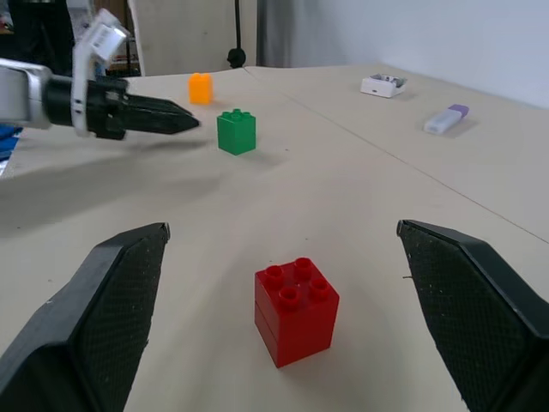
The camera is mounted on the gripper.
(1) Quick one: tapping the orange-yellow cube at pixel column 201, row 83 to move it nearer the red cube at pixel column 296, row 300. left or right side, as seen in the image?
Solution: left
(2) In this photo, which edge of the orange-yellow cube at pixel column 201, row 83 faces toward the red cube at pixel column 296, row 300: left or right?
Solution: right
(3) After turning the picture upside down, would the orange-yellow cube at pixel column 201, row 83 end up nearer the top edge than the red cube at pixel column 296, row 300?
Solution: no
